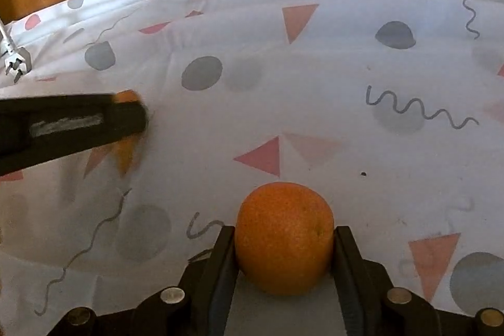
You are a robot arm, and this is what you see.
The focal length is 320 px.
Judging by eye, the orange at (284, 228) is 0.099 m from the camera.
Side to side, the width of the orange at (284, 228) is about 0.033 m.
